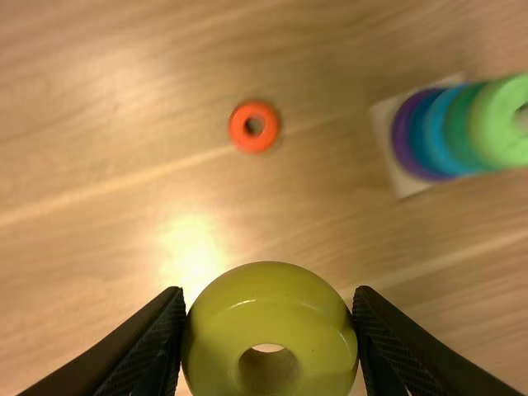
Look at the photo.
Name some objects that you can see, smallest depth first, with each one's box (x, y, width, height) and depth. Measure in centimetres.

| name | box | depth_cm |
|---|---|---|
| green ring | [182, 262, 176, 134] | 7.8 |
| green ring | [469, 73, 59, 95] | 17.7 |
| green ring | [445, 82, 49, 91] | 19.7 |
| blue ring | [424, 85, 50, 92] | 22.0 |
| blue ring | [408, 89, 44, 88] | 24.0 |
| purple ring | [391, 88, 61, 94] | 25.7 |
| orange ring | [229, 101, 50, 52] | 26.8 |

